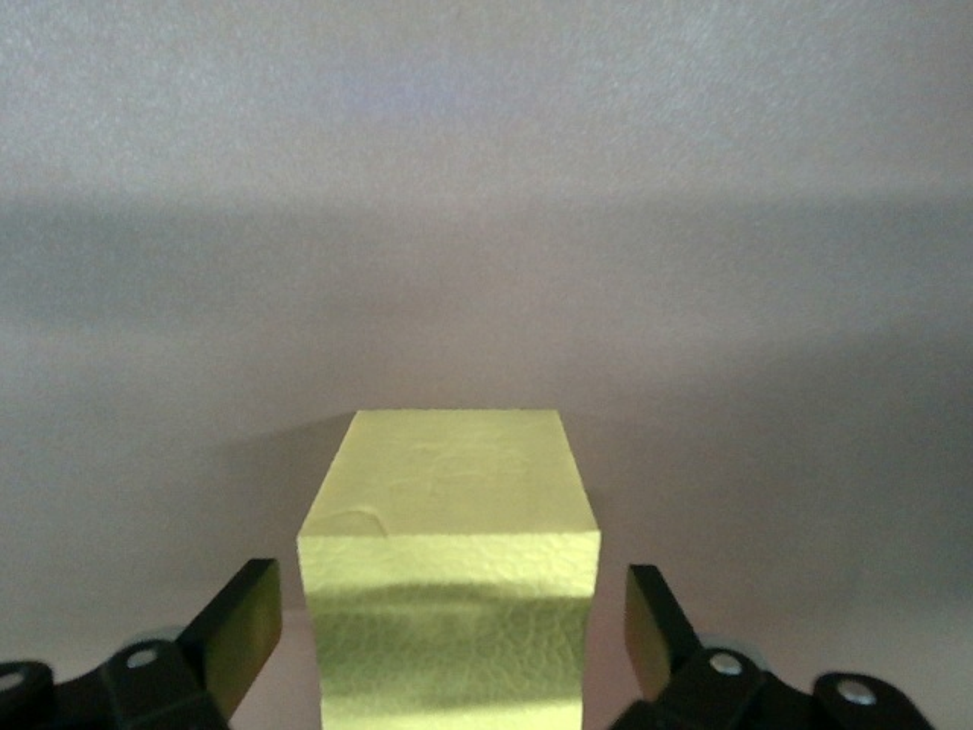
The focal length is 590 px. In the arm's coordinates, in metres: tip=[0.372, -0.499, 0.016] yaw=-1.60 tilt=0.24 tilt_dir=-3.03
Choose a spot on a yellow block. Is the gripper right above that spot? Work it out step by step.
Yellow block: at (449, 580)
Going straight down, the gripper lands at: (454, 594)
Error right in the picture ~ 0.001 m
Error up in the picture ~ 0.033 m
Picture right, in the arm's axes = (cos(yaw), sin(yaw)) = (cos(-1.60), sin(-1.60)) = (-0.029, -1.000)
Picture up, in the arm's axes = (-sin(yaw), cos(yaw)) = (1.000, -0.029)
Move = error right * picture right + error up * picture up = 0.001 * (-0.029, -1.000) + 0.033 * (1.000, -0.029) = (0.033, -0.002) m
Target = tip + move = (0.372, -0.499) + (0.033, -0.002) = (0.405, -0.501) m
Distance to move = sqrt(0.033**2 + (-0.002)**2) = 0.033 m
Lined up (within 0.02 m)? 0.033 >= 0.02, so no
